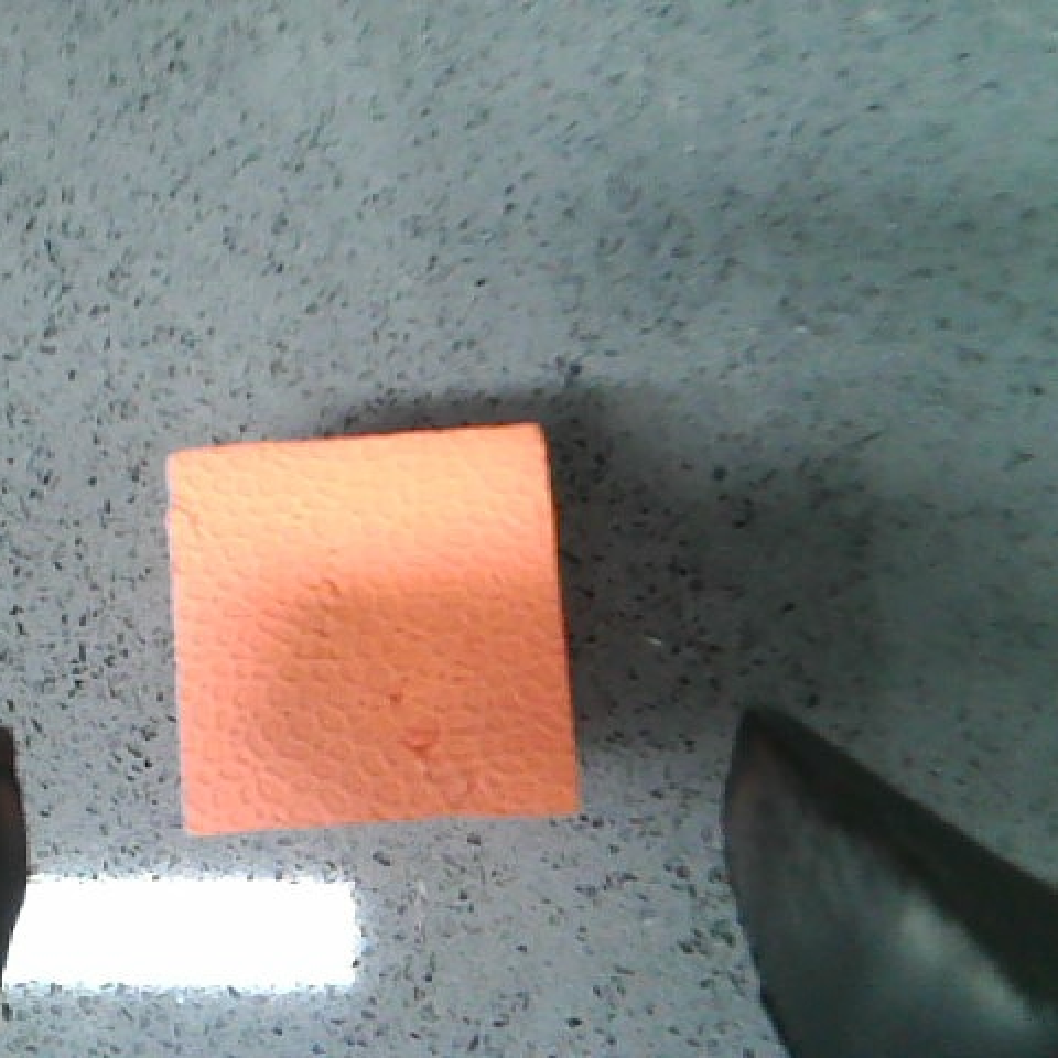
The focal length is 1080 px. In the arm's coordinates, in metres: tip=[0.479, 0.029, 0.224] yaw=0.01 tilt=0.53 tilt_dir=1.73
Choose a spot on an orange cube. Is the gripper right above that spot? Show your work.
Orange cube: pixel (373, 629)
Where the gripper would land: (425, 767)
Offset right in the image ≈ -0.008 m
Offset up in the image ≈ 0.021 m
Image right, in the arm's axes = (cos(yaw), sin(yaw)) = (cos(0.01), sin(0.01)) = (1.000, 0.010)
Image up, in the arm's axes = (-sin(yaw), cos(yaw)) = (-0.010, 1.000)
Move = offset right * image right + offset up * image up = -0.008 * (1.000, 0.010) + 0.021 * (-0.010, 1.000) = (-0.008, 0.021) m
Target = tip + move = (0.479, 0.029) + (-0.008, 0.021) = (0.471, 0.050) m
Length of the move = sqrt((-0.008)^2 + 0.021^2) = 0.022 m
Lined up (within 0.02 m)? 0.022 >= 0.02, so no
